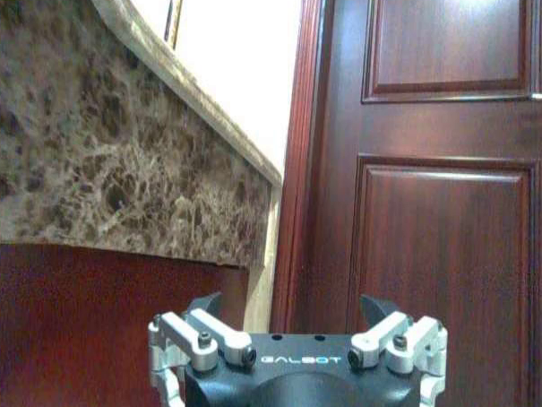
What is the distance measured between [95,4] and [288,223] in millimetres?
576

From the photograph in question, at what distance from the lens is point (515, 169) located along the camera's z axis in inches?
28.45

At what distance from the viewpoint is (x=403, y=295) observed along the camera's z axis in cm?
77.1

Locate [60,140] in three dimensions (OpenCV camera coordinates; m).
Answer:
(-0.202, -0.046, 0.283)

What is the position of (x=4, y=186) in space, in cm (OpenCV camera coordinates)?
(-20.0, -1.0, 22.3)

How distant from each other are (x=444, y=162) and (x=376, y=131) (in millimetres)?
195

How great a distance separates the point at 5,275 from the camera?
0.950 ft

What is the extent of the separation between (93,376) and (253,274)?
18.20 inches

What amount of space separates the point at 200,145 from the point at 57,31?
0.26 m

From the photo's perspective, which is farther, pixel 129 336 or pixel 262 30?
pixel 262 30

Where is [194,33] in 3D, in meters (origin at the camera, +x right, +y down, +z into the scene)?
(-0.271, -0.457, 1.047)

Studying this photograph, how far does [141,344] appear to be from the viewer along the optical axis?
456mm

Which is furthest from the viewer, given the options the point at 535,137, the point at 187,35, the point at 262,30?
the point at 187,35

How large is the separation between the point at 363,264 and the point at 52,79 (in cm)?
75.1

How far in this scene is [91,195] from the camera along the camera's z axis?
32.9 centimetres

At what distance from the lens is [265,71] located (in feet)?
3.00

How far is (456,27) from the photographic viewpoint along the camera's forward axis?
82.3 centimetres

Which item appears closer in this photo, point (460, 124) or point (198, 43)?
point (460, 124)

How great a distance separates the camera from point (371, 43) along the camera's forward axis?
904 mm

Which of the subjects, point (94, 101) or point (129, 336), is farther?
point (129, 336)

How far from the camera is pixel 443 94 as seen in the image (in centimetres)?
81.0

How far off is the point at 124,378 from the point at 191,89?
1.096 feet

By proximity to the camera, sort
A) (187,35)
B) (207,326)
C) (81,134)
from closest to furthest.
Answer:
(207,326), (81,134), (187,35)
